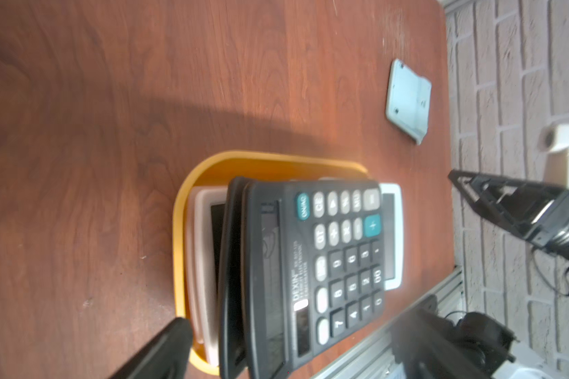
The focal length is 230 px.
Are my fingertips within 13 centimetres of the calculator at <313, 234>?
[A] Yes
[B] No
[A] Yes
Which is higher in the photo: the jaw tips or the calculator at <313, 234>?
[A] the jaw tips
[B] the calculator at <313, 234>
[B] the calculator at <313, 234>
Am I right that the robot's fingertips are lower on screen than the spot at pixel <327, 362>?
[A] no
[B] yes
[A] no
